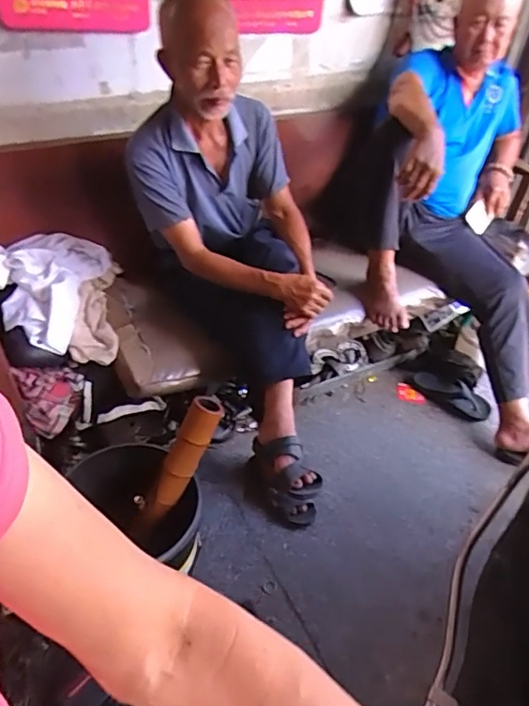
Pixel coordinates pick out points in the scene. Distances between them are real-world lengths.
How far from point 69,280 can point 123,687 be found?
4.116 ft

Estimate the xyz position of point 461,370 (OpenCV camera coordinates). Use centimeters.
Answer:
(69.3, 6.1, 186.1)

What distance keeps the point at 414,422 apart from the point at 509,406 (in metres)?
0.296

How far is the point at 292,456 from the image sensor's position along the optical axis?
117.9 centimetres

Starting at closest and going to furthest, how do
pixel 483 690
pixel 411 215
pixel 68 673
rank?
pixel 483 690, pixel 68 673, pixel 411 215

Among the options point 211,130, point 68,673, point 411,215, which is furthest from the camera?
point 411,215

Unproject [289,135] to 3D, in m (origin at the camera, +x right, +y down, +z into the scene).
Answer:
(0.083, -0.721, 1.762)

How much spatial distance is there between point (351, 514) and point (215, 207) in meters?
0.914

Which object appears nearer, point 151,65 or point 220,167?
point 220,167

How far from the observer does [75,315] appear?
137.8 centimetres

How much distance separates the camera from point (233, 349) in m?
1.371

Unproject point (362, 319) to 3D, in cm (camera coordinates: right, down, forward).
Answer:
(29.9, -10.1, 161.6)

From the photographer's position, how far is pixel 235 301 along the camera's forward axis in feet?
4.364

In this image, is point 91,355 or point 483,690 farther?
point 91,355

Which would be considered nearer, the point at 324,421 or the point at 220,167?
the point at 220,167

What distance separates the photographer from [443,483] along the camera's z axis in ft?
5.147

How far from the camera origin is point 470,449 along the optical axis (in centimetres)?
168.2

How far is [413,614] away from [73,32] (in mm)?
1680

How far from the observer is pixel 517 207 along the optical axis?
202.7 cm

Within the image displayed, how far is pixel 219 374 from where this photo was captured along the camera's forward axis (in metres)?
1.406

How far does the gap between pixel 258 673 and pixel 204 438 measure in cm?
80.3

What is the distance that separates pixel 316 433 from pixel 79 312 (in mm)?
811

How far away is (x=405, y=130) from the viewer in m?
1.362
